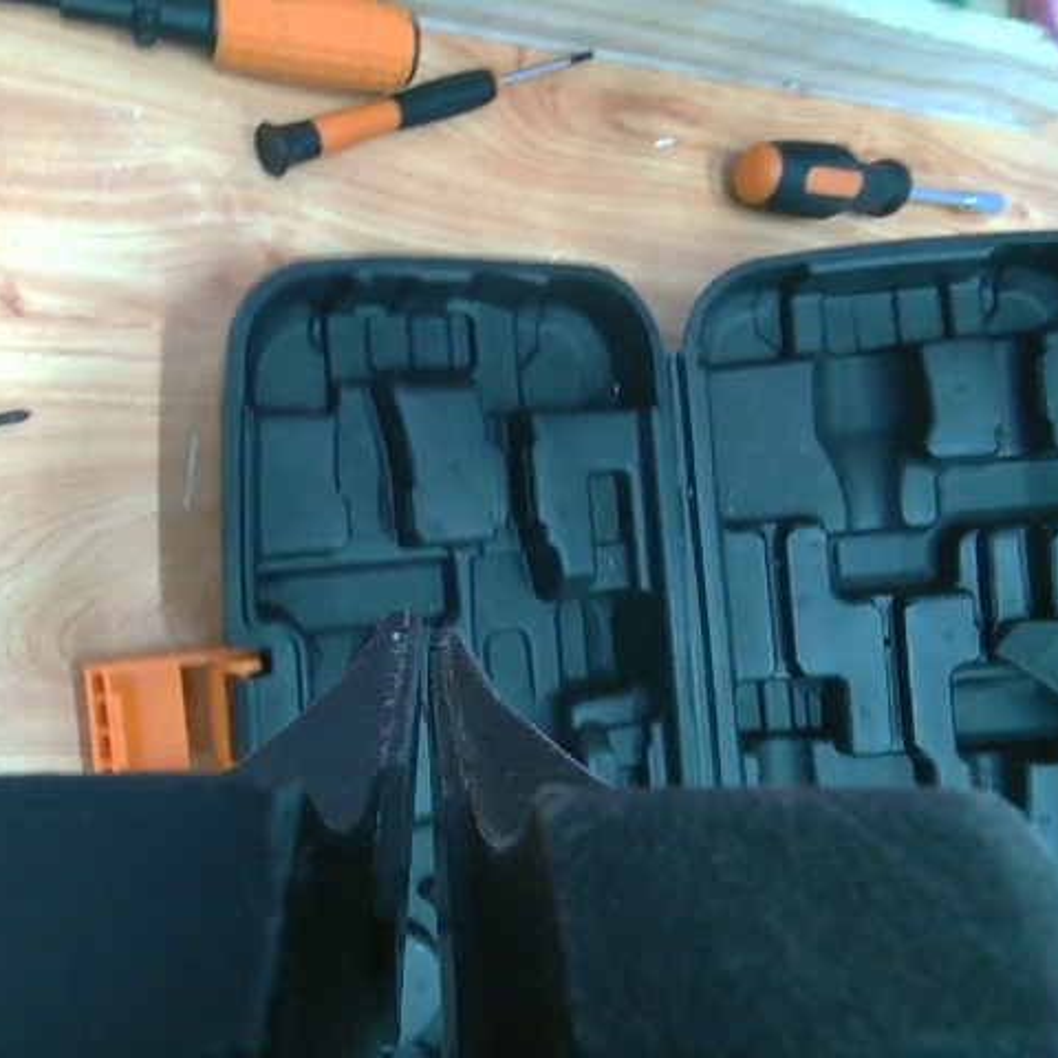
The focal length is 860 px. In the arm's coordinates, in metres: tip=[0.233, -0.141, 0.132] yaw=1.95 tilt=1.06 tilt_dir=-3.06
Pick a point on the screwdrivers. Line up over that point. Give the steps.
Screwdrivers: pixel (369, 122)
Where the gripper would land: (262, 637)
Offset right in the image ≈ 0.030 m
Offset up in the image ≈ 0.165 m
Image right, in the arm's axes = (cos(yaw), sin(yaw)) = (cos(1.95), sin(1.95)) = (-0.370, 0.929)
Image up, in the arm's axes = (-sin(yaw), cos(yaw)) = (-0.929, -0.370)
Move = offset right × image right + offset up × image up = 0.030 × (-0.370, 0.929) + 0.165 × (-0.929, -0.370) = (-0.164, -0.033) m
Target = tip + move = (0.233, -0.141) + (-0.164, -0.033) = (0.069, -0.174) m
Distance to move = √((-0.164)² + (-0.033)²) = 0.167 m
Lined up before moving (within 0.02 m)? 0.167 ≥ 0.02, so no
